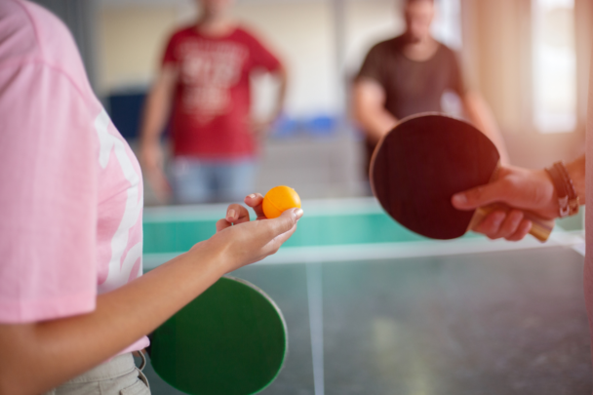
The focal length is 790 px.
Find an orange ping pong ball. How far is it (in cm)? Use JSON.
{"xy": [280, 201], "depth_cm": 84.1}
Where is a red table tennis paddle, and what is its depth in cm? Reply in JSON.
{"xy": [438, 176], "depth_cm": 99.2}
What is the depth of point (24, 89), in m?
0.61
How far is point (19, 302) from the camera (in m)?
0.60
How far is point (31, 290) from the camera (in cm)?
60.2
